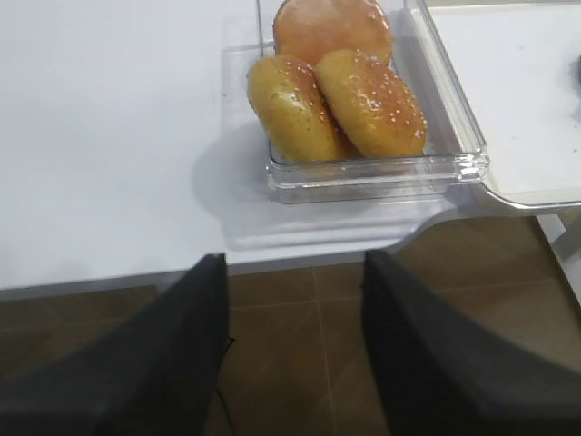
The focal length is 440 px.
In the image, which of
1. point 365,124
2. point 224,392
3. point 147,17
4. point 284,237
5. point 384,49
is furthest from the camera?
point 224,392

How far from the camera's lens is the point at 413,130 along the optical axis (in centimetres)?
27.2

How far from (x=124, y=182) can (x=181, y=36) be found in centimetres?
18.2

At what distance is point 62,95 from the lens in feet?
1.299

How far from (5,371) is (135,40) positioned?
3.188ft

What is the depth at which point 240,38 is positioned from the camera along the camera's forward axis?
1.423ft

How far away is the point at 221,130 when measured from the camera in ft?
1.187

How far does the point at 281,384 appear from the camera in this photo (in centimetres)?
98.3

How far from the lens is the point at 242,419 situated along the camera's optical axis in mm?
945

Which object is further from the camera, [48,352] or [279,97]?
[48,352]

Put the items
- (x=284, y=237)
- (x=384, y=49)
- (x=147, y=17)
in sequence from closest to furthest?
(x=284, y=237), (x=384, y=49), (x=147, y=17)

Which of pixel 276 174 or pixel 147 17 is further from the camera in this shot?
pixel 147 17

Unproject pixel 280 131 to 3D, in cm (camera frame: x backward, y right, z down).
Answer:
(-26.8, -0.6, -4.0)

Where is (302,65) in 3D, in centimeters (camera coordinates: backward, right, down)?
(-28.5, 0.7, -8.4)

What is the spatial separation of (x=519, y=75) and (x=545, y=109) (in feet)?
0.142

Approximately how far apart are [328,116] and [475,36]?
0.788 ft

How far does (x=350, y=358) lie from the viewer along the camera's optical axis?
1.010m

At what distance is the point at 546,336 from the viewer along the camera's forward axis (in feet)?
3.287

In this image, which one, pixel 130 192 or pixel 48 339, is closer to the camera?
pixel 130 192

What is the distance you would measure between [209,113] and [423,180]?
7.52 inches

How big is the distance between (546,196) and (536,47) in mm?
176

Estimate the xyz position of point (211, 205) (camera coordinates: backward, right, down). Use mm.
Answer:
(-315, -56, 6)

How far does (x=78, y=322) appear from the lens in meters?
1.105
